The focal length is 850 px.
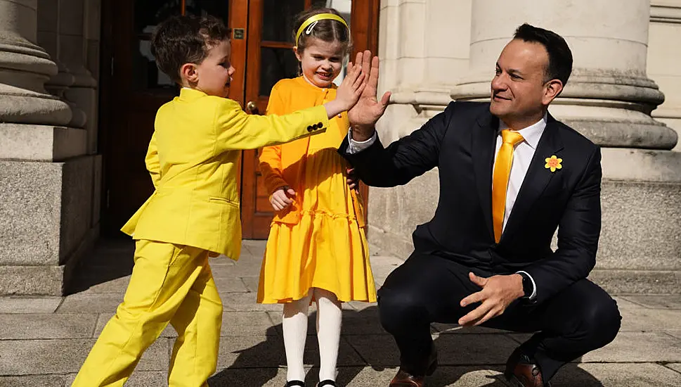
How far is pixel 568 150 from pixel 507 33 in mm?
2816

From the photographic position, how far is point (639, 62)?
20.4 feet

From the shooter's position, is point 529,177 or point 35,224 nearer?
point 529,177

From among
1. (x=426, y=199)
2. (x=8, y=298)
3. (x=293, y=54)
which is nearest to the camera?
(x=8, y=298)

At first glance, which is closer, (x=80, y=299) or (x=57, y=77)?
(x=80, y=299)

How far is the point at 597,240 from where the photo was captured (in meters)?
3.47

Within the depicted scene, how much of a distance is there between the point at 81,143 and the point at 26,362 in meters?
2.86

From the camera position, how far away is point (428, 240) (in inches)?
144

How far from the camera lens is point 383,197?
8008 mm

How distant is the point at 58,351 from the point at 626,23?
14.3ft

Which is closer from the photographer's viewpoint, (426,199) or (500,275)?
(500,275)

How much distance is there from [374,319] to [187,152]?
2247 millimetres

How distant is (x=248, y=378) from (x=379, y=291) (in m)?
0.73

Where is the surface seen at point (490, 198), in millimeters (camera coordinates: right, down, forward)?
(607, 19, 3463)

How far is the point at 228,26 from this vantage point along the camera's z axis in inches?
321

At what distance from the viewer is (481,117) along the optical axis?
142 inches

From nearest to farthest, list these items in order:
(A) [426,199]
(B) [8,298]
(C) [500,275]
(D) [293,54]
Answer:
(C) [500,275], (B) [8,298], (A) [426,199], (D) [293,54]

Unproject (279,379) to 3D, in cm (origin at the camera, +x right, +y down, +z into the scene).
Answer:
(-27, 82, 378)

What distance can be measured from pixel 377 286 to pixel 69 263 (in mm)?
2115

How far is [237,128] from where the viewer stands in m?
3.19

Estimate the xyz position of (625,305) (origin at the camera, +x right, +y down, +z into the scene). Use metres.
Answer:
(1.88, 0.74, 5.64)

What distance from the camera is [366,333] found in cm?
470

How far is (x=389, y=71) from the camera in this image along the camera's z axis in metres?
8.16
